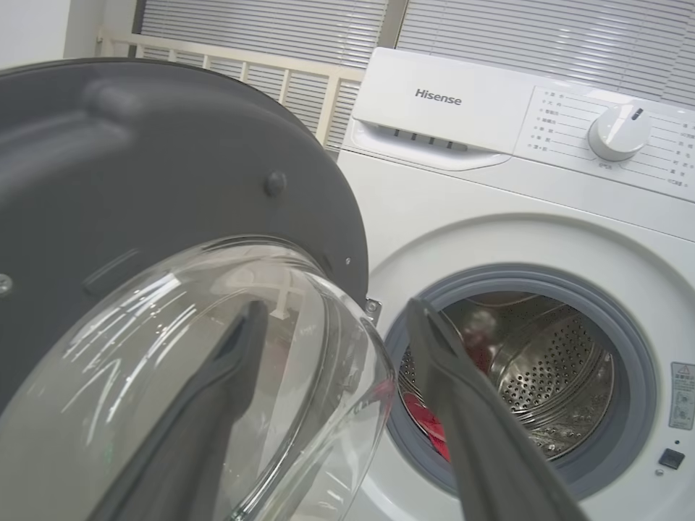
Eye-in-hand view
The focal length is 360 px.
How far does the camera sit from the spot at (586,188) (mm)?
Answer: 397 millimeters
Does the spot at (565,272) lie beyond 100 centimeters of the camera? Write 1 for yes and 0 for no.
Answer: 0
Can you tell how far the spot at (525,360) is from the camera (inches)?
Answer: 29.9 inches
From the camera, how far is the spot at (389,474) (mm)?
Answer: 508 millimeters
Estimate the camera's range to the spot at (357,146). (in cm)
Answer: 45.5 centimeters
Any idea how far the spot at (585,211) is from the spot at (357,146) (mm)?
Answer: 276 millimeters
